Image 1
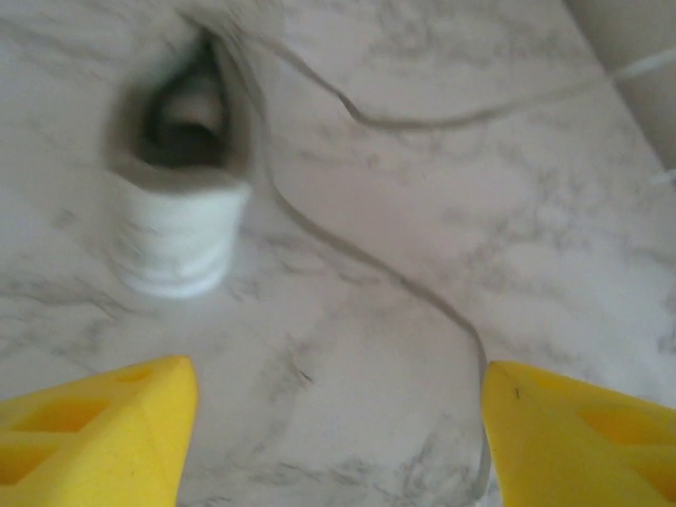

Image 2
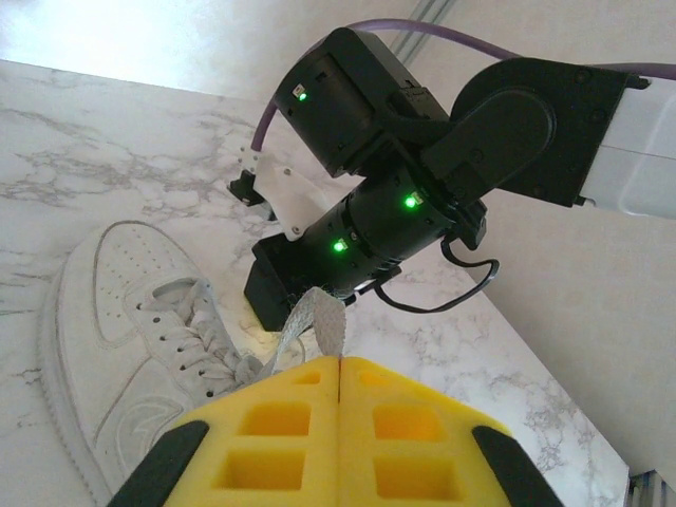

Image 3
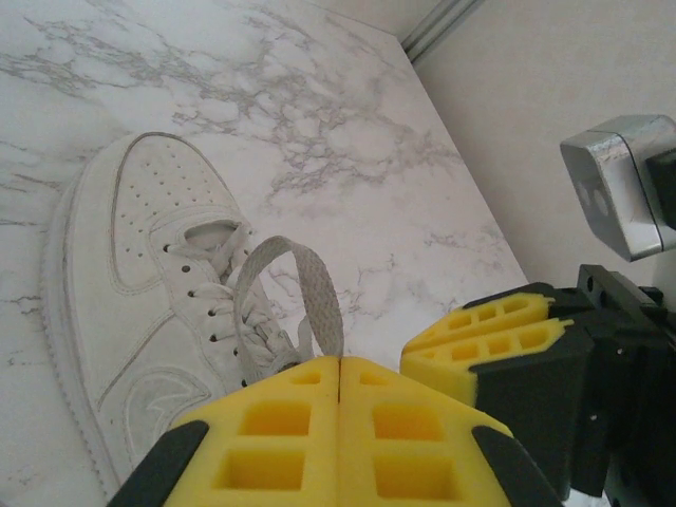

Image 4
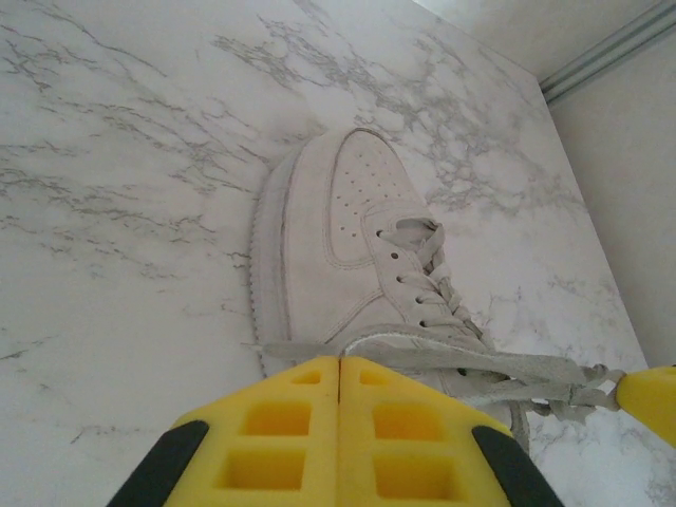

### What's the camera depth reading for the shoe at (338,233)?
Somewhere near 20.8 centimetres.

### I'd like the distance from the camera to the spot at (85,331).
It's roughly 17.0 centimetres from the lens.

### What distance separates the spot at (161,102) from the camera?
Maybe 22.9 centimetres.

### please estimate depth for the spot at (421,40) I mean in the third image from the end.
Depth: 68.9 centimetres.

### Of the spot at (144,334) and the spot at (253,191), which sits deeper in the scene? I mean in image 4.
The farther one is the spot at (253,191).

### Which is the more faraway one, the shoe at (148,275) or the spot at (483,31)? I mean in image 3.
The spot at (483,31).

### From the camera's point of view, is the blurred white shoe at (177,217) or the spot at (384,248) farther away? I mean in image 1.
It would be the spot at (384,248).

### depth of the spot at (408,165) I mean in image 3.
Its depth is about 50.5 centimetres.

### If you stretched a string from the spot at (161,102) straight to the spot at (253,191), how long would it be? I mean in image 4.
Estimated: 6.9 centimetres.

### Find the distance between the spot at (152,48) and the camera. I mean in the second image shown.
Looks like 46.2 centimetres.

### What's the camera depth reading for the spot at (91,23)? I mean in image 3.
Estimated at 29.5 centimetres.

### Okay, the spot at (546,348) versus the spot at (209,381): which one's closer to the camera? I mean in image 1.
The spot at (209,381) is closer.

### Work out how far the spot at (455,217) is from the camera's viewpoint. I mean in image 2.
Depth: 22.3 centimetres.

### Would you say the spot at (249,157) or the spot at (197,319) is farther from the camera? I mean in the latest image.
The farther one is the spot at (249,157).

